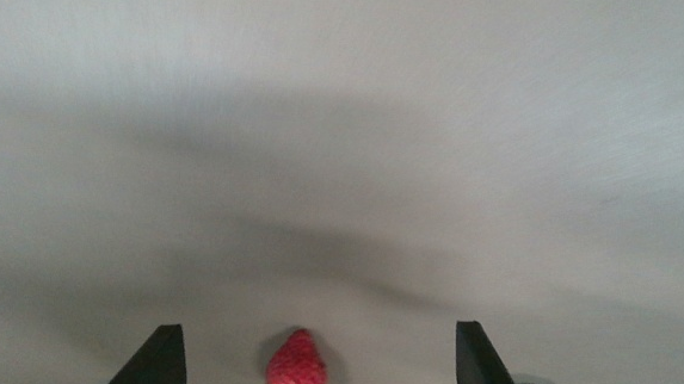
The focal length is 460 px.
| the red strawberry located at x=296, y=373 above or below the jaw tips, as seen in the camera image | below |
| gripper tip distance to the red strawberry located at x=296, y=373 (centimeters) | 9.5 |
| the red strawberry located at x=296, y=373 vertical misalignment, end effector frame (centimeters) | down by 5.9 |
